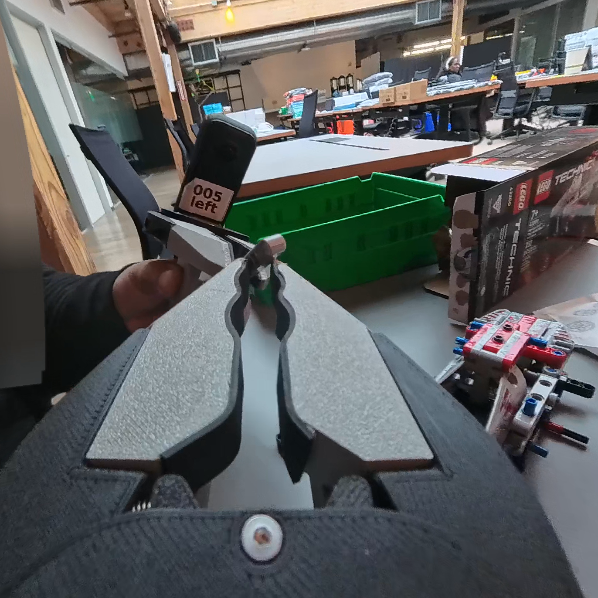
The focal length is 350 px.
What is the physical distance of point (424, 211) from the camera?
47.2 cm

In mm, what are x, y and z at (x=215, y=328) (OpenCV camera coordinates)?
(-23, 8, 94)

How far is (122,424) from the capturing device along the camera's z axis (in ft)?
0.22

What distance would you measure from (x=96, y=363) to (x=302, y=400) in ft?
1.03

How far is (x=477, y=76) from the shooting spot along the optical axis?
3.49m

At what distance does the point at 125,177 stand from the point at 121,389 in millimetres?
1351

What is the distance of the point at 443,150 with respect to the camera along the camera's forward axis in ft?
3.11

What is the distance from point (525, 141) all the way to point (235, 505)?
0.54m

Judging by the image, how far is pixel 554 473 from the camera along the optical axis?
245mm

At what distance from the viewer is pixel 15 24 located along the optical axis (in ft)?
11.13

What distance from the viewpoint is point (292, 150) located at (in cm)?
147.3

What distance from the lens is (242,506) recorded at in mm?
235

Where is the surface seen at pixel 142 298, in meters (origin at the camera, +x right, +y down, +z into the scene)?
(-0.123, 0.000, 0.258)

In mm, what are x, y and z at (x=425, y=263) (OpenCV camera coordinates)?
(174, -51, 523)

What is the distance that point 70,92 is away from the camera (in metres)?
4.21

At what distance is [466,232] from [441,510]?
0.33 metres

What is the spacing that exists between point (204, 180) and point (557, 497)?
0.32 metres

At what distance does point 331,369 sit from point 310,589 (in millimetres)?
45
